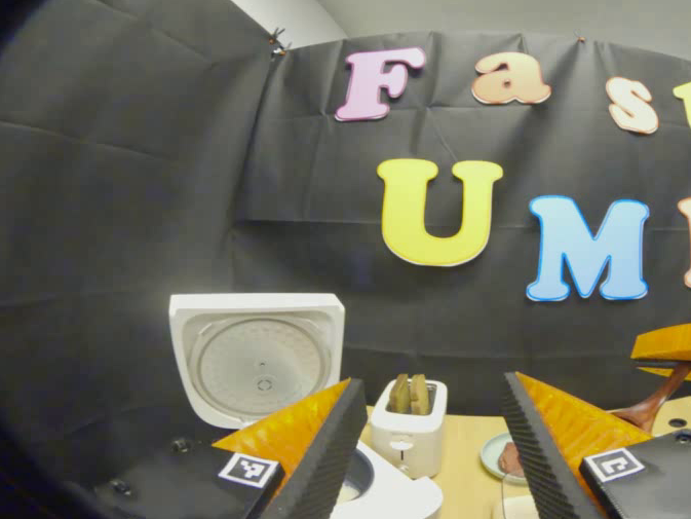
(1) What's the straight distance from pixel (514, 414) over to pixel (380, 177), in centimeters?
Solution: They're about 89 cm apart.
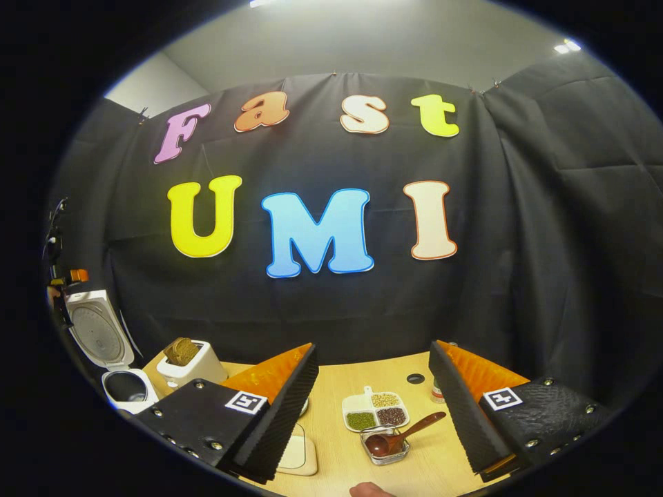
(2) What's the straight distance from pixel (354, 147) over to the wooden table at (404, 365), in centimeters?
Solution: They're about 87 cm apart.
